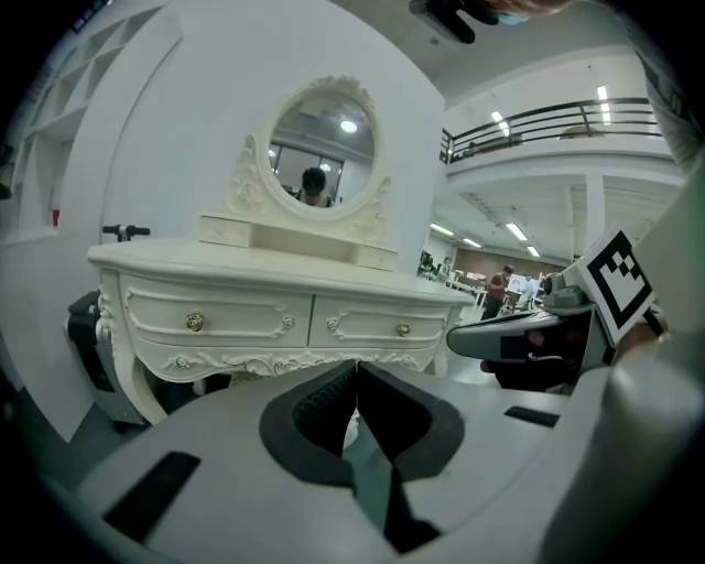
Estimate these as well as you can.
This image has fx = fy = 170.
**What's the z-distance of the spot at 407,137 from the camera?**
660 millimeters

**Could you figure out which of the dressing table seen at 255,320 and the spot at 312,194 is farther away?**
the spot at 312,194

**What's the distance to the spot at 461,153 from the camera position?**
2329 millimeters

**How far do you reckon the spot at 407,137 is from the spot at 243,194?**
789 millimeters

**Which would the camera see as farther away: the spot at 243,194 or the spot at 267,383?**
the spot at 243,194

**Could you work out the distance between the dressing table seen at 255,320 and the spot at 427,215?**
926 millimeters

